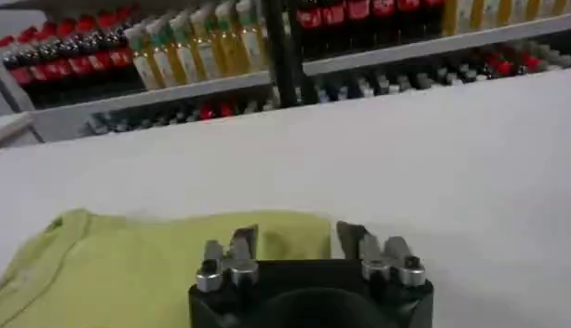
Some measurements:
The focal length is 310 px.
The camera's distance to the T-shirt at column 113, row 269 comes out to 265 mm.
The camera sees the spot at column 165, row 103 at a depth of 1279 mm.
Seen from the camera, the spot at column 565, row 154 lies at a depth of 285 mm.
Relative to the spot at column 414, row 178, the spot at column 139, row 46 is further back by 690 mm.
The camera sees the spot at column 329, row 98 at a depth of 1108 mm.
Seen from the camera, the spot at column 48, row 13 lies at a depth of 1258 mm.
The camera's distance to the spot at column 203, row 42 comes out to 967 mm.
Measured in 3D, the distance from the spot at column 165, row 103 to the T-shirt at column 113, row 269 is 1122 mm.
